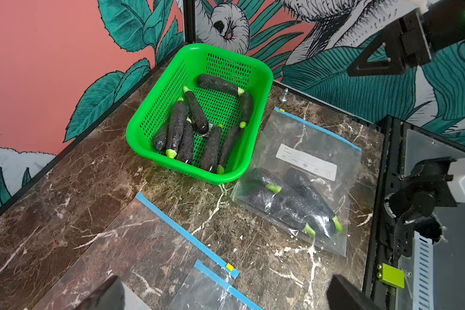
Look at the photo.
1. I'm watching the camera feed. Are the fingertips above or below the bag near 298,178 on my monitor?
Below.
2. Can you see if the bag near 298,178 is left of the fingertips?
No.
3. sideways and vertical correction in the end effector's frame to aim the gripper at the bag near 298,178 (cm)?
17.1 centimeters right, then 15.8 centimeters down.
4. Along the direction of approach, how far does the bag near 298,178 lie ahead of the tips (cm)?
~36.3 centimeters.
